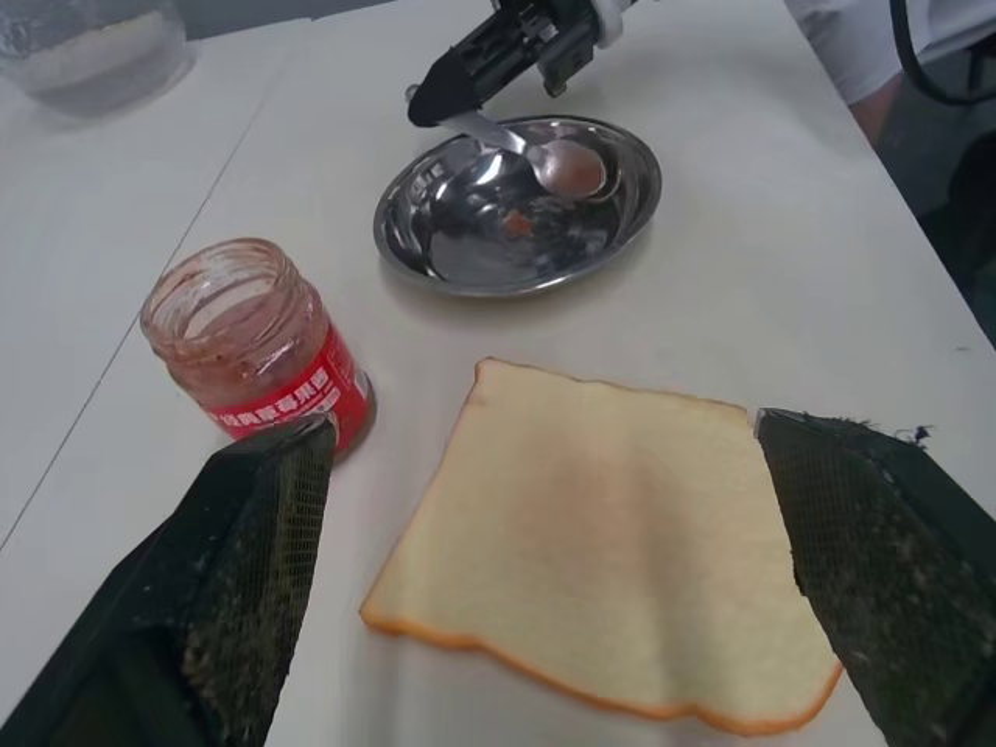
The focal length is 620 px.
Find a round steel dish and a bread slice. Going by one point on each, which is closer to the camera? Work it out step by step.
Round steel dish: pixel (464, 221), depth ≈ 31.6 cm
Bread slice: pixel (596, 540), depth ≈ 19.3 cm
Comparison: 19.3 < 31.6
Closer: bread slice
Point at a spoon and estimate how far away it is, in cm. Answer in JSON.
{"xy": [568, 170], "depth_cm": 31.4}
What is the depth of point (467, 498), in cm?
21.1
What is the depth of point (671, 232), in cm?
28.2
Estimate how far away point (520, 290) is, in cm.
25.6
